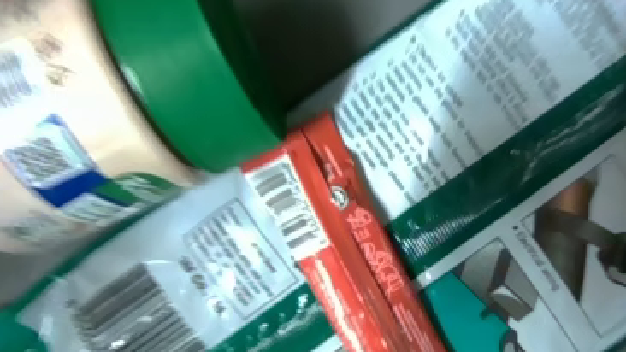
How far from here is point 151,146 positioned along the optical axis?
0.14 meters

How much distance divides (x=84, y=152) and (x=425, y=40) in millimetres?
106

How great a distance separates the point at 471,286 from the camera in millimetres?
177

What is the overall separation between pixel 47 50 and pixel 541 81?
0.460 feet

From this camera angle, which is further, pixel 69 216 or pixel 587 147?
pixel 587 147

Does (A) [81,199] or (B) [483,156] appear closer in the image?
(A) [81,199]

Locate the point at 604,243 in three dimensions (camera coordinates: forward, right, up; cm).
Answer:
(17.2, 9.7, -2.2)

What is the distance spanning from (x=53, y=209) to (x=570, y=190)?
151 millimetres

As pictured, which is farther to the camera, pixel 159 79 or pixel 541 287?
pixel 541 287

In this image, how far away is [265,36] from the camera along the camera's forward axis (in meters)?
0.20

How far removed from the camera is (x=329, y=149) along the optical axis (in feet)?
0.60

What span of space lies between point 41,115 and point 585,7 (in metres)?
0.16

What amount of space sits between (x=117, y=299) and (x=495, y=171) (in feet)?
0.43

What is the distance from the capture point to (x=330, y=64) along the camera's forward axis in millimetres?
191

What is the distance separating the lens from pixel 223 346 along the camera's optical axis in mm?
188

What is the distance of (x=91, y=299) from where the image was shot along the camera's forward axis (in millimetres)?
195

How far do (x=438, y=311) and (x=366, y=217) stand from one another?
0.04m

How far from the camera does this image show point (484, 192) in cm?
17.7

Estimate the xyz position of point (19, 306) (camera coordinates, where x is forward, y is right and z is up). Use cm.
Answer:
(20.2, -9.7, -4.4)

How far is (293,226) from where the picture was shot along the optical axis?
0.599 ft

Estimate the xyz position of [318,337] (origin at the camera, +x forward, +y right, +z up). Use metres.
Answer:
(0.185, 0.003, -0.054)
